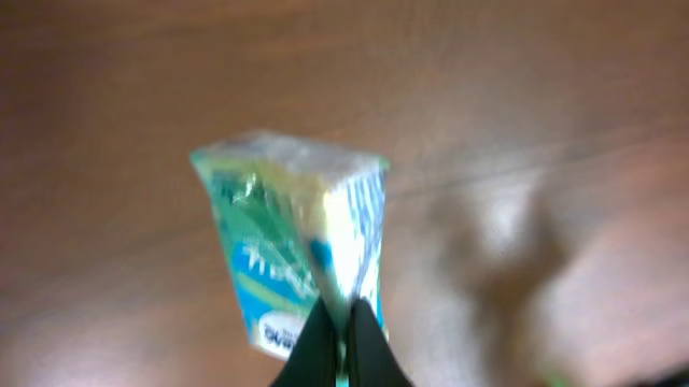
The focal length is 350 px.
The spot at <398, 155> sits 11 inches from the camera.
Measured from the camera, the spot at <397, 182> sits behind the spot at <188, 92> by 2 inches.
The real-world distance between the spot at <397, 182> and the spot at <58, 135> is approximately 9 inches.
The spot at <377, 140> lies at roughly 10 inches from the camera.
